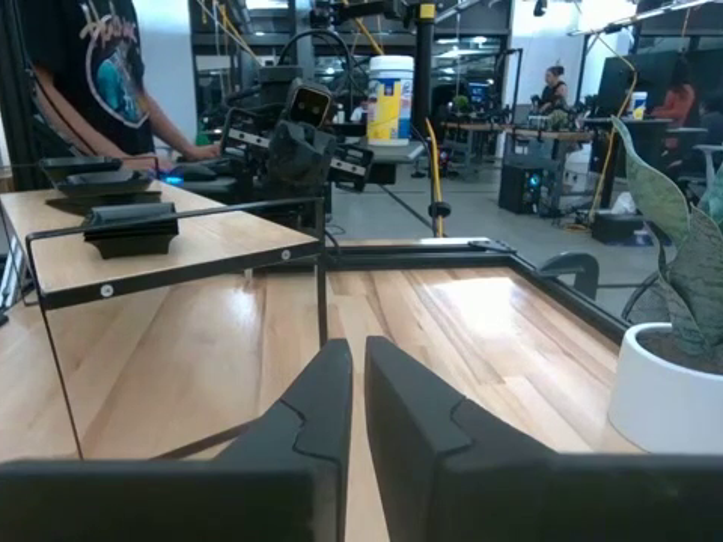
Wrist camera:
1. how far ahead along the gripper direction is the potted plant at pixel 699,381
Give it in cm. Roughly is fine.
19 centimetres
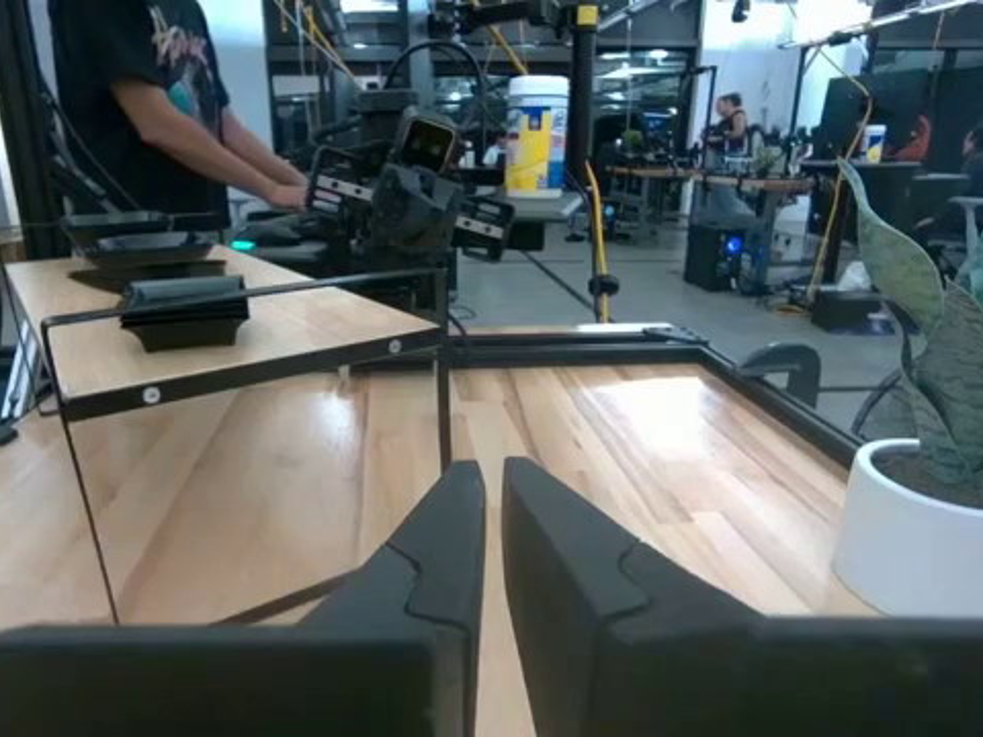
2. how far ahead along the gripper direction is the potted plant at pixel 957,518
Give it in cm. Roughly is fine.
19 centimetres
